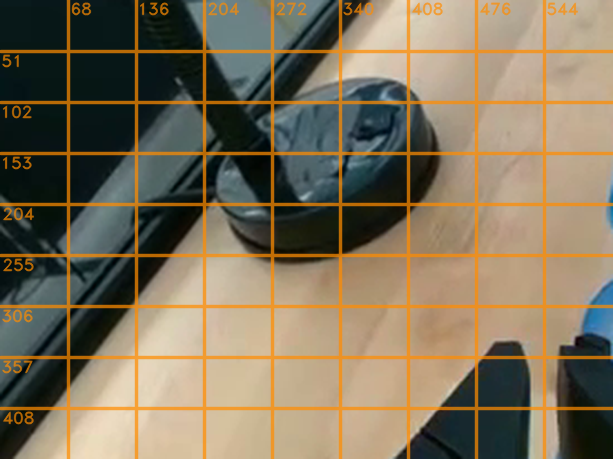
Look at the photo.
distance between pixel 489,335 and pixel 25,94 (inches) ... 93.6
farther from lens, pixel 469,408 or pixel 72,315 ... pixel 72,315
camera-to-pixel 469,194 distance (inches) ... 15.2
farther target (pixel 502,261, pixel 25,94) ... pixel 25,94
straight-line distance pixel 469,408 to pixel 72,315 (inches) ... 15.5
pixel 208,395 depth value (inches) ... 14.5
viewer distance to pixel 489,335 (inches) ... 12.2
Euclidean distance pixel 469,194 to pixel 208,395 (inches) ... 6.6
